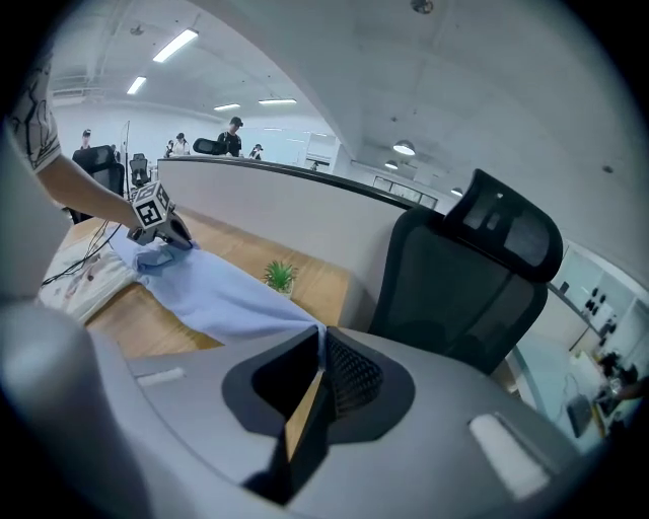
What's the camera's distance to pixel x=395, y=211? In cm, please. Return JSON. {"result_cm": 38.5}
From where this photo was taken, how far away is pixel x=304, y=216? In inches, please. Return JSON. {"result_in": 18.2}
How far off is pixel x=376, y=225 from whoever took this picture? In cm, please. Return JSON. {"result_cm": 41.4}
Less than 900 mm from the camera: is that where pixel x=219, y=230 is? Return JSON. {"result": true}
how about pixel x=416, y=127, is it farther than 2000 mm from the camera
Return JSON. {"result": true}
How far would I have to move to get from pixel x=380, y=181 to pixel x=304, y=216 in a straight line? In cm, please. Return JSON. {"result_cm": 641.5}
